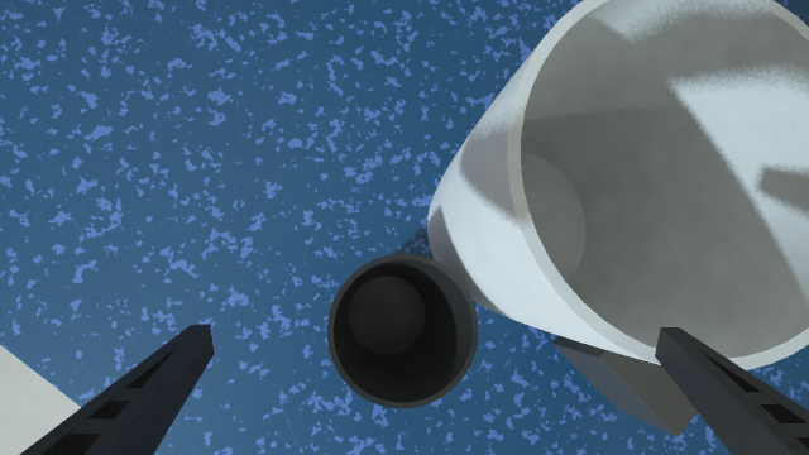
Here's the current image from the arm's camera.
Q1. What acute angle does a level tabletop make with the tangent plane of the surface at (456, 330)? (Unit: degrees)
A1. 86 deg

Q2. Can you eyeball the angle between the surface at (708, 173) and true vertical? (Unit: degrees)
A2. 1 deg

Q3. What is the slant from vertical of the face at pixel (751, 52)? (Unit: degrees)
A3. 0 deg

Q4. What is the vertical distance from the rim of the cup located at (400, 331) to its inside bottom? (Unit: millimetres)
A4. 80 millimetres

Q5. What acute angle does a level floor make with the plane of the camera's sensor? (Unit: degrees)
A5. 9 deg

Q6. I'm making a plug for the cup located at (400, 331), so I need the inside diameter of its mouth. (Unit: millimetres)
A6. 55 millimetres

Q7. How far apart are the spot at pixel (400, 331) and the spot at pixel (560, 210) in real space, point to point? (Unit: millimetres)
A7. 118 millimetres

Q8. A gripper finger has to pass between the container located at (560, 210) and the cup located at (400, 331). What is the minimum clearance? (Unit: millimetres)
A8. 5 millimetres

